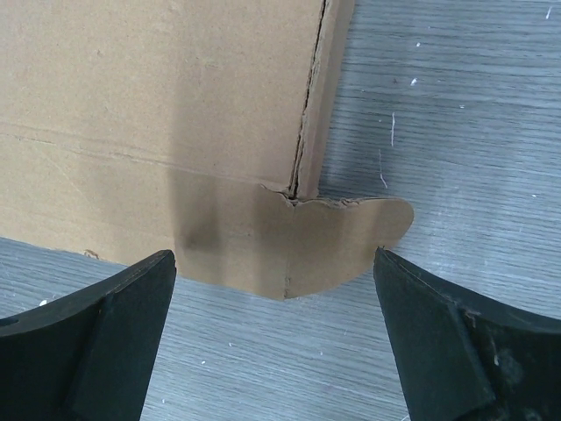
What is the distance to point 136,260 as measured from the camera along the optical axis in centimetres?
15.8

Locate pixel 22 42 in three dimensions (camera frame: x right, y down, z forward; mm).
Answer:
(-105, -71, 141)

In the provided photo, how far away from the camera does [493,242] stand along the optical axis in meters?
0.175

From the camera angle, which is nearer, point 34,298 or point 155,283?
point 155,283

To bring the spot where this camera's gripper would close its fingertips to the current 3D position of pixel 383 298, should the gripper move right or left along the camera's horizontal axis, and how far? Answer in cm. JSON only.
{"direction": "right", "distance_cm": 4.5}

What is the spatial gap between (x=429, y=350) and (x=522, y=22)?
160mm

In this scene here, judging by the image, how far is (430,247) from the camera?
0.595 feet

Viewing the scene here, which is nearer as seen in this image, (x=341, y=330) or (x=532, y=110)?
(x=532, y=110)

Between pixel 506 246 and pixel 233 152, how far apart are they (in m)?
0.145

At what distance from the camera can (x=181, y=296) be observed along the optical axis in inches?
8.53

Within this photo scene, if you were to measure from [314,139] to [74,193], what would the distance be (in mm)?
108

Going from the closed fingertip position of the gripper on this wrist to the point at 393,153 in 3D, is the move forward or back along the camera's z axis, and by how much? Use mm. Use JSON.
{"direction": "forward", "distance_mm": 29}

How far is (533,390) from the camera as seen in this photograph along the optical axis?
0.194 feet

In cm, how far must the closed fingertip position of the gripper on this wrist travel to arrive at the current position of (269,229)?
1.7

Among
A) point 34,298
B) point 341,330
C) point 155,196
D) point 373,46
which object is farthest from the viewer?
point 34,298

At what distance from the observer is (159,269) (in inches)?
5.19

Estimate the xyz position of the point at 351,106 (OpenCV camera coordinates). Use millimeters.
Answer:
(39, -57, 180)

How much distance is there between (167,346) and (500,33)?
0.836 ft

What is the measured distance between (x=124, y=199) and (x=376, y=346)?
15.4 centimetres

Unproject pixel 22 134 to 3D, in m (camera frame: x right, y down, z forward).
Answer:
(-0.111, -0.035, 0.150)

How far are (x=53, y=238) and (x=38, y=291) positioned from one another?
106 mm

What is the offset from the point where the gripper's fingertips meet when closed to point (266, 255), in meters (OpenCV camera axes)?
(-0.002, -0.001, -0.008)

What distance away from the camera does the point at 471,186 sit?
173 mm

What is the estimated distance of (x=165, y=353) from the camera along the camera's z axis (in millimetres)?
225

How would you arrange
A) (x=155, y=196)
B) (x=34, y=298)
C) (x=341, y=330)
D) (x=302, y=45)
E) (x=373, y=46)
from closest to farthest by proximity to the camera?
(x=302, y=45), (x=155, y=196), (x=373, y=46), (x=341, y=330), (x=34, y=298)

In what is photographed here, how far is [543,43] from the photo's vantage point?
15.8cm

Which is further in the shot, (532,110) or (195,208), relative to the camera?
(532,110)
